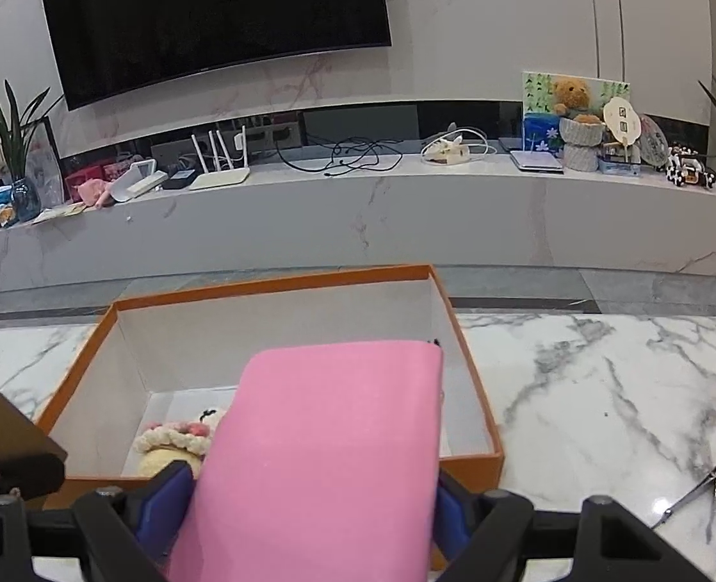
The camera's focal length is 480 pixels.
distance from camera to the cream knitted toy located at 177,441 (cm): 30.1
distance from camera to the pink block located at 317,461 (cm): 11.7
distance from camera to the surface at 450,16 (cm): 137.2
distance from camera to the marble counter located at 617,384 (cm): 42.9
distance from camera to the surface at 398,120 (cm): 163.2
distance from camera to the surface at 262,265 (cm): 161.8
